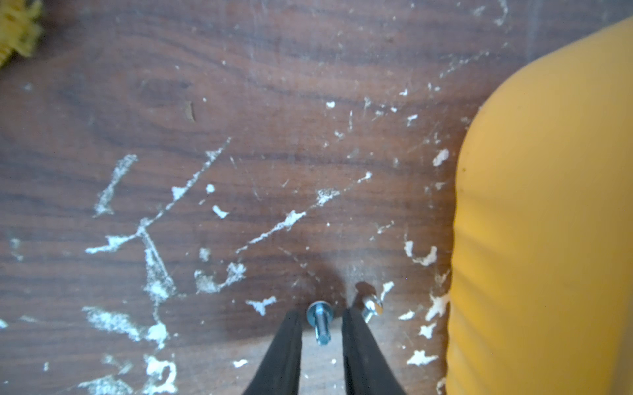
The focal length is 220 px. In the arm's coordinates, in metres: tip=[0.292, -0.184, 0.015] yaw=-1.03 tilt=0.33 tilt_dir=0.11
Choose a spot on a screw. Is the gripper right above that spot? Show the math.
Screw: at (319, 313)
Where the gripper would land: (319, 320)
Gap right in the picture ≈ 0.000 m
Gap up in the picture ≈ 0.002 m
Picture right, in the arm's axes = (cos(yaw), sin(yaw)) = (cos(-1.03), sin(-1.03)) = (0.515, -0.857)
Picture up, in the arm's axes = (-sin(yaw), cos(yaw)) = (0.857, 0.515)
Move = gap right · picture right + gap up · picture up = 0.000 · (0.515, -0.857) + 0.002 · (0.857, 0.515) = (0.002, 0.001) m
New position = tip + move = (0.292, -0.184) + (0.002, 0.001) = (0.294, -0.183) m
Length of the move = √(0.002² + 0.001²) = 0.002 m
Lined up (within 0.02 m)? 0.002 < 0.02, so yes
